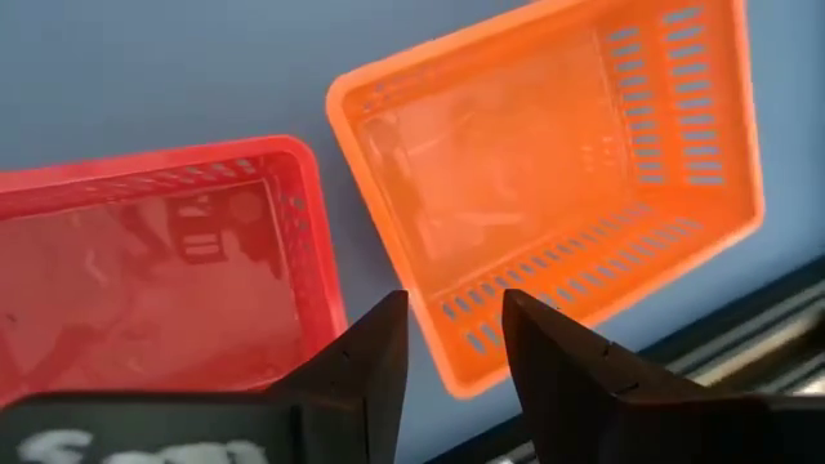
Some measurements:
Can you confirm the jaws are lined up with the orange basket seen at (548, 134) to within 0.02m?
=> No
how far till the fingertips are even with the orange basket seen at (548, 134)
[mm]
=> Around 99mm
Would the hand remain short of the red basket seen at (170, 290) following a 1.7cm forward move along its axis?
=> Yes
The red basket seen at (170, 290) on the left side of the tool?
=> Yes
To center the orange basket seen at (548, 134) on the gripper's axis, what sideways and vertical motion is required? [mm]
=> 51mm to the right, then 31mm up
